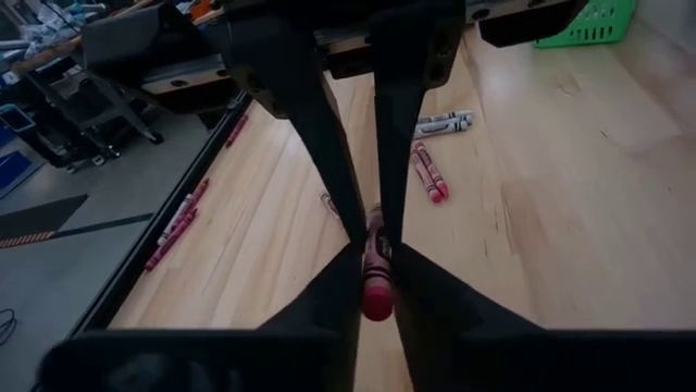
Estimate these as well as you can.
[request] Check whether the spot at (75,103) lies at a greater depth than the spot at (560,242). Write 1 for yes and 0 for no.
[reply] 1
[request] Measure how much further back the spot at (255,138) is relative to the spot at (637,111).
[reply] 24.7 cm
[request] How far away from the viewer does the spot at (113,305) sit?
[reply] 36.1 cm
